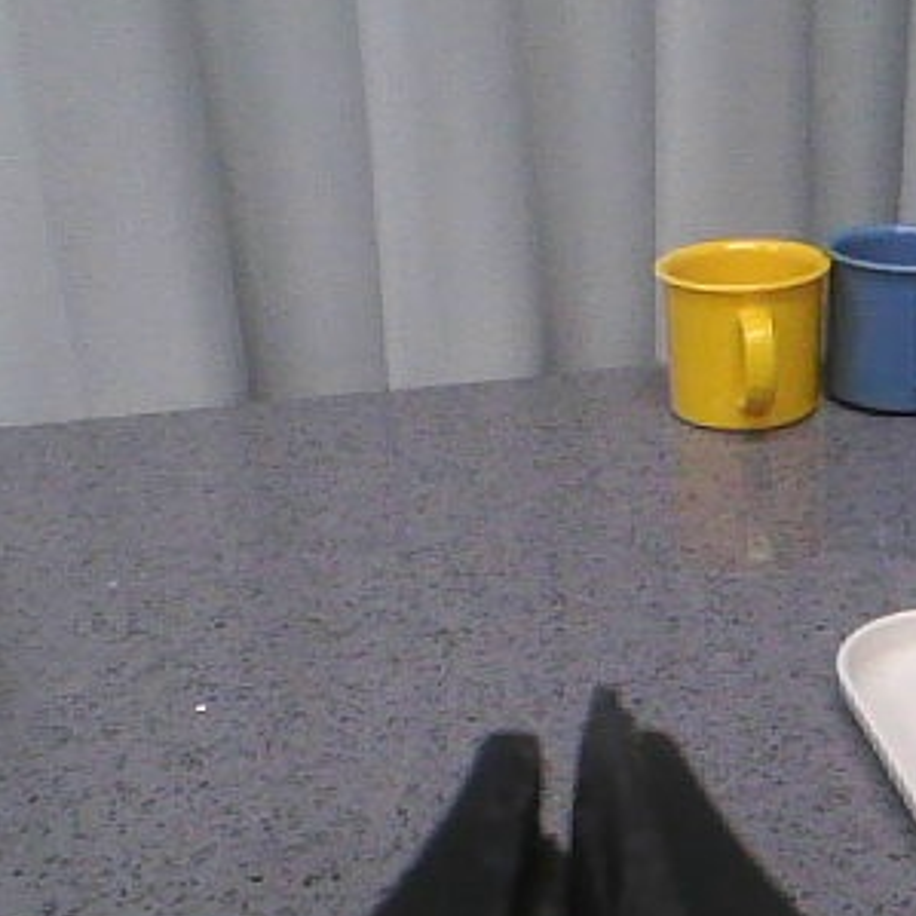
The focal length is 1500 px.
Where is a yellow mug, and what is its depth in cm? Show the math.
Position in the image: (742, 295)
Edges: (669, 333), (822, 333)
Span in pixels = 822 − 669 = 153 px
Actual span ≈ 6.6 cm
Depth = focal length × actual span ÷ span in pixels = 1500 × 6.6 ÷ 153 = 64.7 cm
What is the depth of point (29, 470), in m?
0.67
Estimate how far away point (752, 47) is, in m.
0.70
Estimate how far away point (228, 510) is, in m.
0.61
